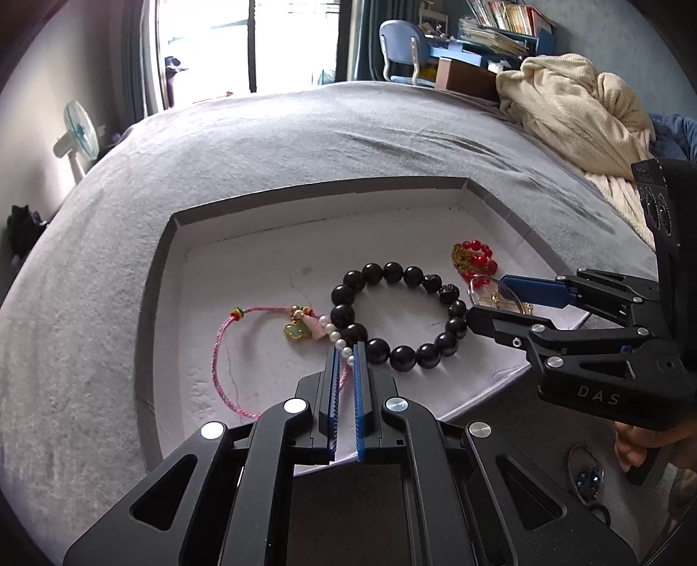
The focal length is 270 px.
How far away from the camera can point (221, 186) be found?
0.27 meters

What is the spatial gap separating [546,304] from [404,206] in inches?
6.35

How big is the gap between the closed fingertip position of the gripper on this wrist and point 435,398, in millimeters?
54

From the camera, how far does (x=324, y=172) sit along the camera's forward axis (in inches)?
11.91

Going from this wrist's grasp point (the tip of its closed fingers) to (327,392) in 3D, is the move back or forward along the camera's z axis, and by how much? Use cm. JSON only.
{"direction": "back", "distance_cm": 4.6}

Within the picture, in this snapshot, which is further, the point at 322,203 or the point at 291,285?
the point at 322,203

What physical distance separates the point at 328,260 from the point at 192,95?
9.571 ft

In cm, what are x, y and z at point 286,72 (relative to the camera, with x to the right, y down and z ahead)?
(-57.9, -200.0, 184.7)

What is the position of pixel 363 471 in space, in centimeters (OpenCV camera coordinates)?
(0.7, 8.7, 10.5)

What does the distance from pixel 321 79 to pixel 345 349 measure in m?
2.63

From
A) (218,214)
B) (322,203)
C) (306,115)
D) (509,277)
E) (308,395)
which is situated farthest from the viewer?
(306,115)

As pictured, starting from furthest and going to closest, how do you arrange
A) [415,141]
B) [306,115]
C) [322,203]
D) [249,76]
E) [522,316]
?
[249,76] → [306,115] → [415,141] → [322,203] → [522,316]

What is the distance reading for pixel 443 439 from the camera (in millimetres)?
60

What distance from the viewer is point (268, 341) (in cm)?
14.8

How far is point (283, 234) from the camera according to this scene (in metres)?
0.21

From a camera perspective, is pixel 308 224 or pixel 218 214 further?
pixel 308 224

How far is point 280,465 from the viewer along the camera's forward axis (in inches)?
1.99

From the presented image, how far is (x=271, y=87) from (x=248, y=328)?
270.2 cm

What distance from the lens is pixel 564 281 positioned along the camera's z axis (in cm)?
14.0

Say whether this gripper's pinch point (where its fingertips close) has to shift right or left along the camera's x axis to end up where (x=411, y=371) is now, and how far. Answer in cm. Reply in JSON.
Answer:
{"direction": "right", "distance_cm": 3.5}

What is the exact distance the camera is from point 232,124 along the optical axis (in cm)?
44.4

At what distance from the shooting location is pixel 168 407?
101mm

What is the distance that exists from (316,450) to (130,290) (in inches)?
7.86

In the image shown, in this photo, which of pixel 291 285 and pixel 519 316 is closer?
pixel 519 316

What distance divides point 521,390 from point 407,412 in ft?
0.39

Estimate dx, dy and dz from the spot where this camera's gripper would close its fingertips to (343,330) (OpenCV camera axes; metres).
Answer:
(-0.002, -0.011, 0.017)

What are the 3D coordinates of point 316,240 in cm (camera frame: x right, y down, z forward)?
(-2.6, -3.8, 21.3)
